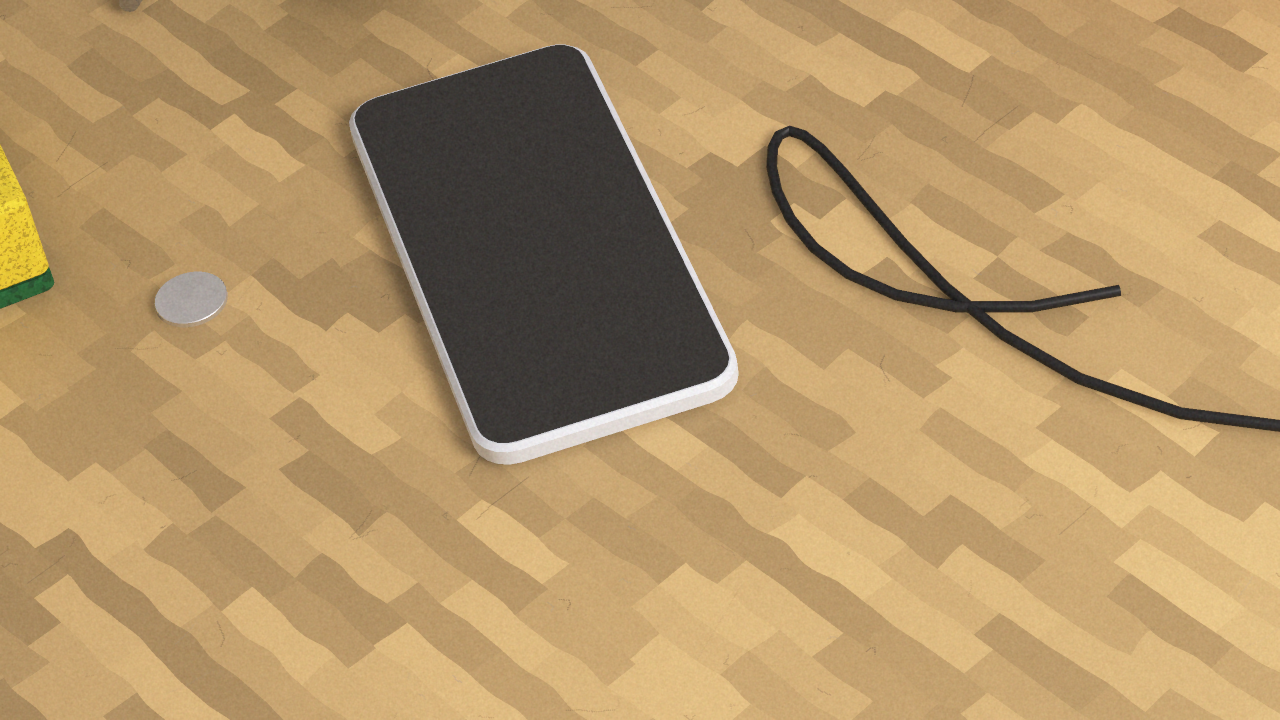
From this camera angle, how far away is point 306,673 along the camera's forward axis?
852mm

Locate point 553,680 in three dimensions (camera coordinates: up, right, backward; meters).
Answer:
(-0.083, -0.022, -0.841)

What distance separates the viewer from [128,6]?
3.441 feet

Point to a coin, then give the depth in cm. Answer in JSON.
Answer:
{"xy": [190, 299], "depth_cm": 95.3}

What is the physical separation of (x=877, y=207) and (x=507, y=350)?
0.118m

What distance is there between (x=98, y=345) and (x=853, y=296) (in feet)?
0.719

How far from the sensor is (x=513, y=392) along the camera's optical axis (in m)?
0.903

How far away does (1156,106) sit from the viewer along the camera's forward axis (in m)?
0.966

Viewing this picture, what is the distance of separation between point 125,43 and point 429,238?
0.153 metres

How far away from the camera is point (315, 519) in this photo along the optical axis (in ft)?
2.920

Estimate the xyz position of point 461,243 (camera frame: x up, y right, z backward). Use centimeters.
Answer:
(3.4, -5.2, -94.7)

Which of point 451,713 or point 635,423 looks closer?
point 451,713

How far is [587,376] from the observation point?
2.967 feet

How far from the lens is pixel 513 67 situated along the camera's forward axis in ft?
3.279

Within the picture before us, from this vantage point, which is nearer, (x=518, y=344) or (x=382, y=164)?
(x=518, y=344)

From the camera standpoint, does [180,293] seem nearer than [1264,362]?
No

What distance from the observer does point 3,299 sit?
95.9cm

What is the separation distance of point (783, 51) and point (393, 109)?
0.121m
